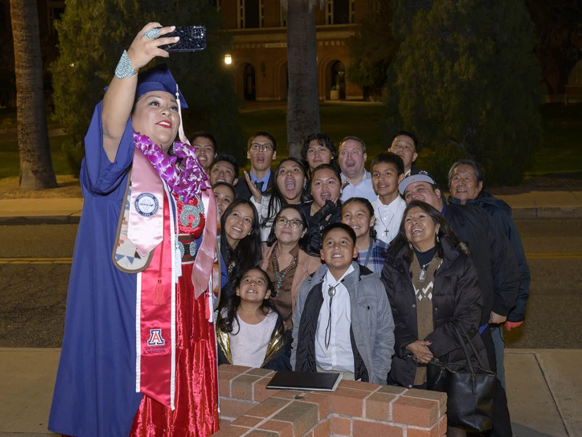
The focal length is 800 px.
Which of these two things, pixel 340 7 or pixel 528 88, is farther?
pixel 340 7

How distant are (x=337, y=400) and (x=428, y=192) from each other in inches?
80.8

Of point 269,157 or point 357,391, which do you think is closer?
point 357,391

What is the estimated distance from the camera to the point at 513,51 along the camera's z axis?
51.8 feet

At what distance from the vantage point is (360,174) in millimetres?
7275

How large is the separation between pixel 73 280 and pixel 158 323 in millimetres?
390

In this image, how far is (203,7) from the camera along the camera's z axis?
1705cm

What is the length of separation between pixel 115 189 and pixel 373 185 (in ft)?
11.1

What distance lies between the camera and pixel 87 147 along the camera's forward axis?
310 centimetres

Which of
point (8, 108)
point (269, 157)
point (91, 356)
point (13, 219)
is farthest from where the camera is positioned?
point (8, 108)

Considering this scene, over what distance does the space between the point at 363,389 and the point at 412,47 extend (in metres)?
13.6

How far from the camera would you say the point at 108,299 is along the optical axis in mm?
3264

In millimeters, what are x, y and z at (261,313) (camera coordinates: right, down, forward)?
(-201, 638, 5405)

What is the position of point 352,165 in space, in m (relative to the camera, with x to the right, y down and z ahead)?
(0.55, -0.48, 7.17)

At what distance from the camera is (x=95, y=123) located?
10.1ft

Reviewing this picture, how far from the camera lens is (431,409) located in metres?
3.31

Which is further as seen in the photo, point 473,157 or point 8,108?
point 8,108

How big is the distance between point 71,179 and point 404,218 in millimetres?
15500

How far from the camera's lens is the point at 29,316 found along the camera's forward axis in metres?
8.10

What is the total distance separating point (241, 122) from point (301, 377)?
35.0 metres

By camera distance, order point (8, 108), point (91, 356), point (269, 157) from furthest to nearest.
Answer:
point (8, 108)
point (269, 157)
point (91, 356)

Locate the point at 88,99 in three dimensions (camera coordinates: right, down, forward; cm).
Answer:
(-423, -249, 1677)

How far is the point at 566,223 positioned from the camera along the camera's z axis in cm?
1296
